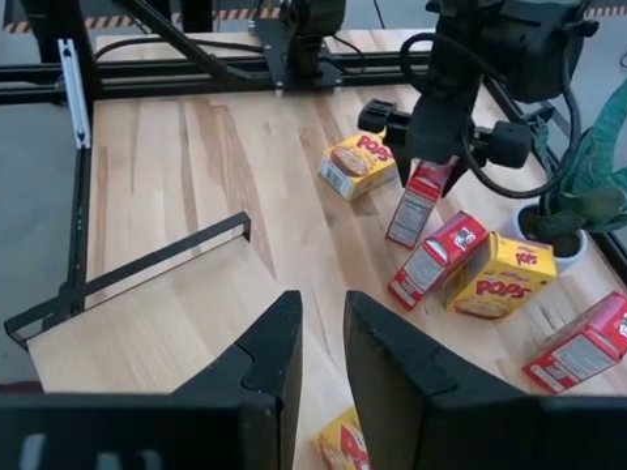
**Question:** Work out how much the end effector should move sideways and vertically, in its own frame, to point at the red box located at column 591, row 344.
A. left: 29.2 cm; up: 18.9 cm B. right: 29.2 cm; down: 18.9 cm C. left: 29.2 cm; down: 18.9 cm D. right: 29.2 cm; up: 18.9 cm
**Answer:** B.

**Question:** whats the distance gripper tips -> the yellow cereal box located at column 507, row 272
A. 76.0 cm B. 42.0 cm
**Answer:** B.

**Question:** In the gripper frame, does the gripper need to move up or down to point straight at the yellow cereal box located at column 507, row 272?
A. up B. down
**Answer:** B.

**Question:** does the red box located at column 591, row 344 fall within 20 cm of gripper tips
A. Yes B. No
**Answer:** B.

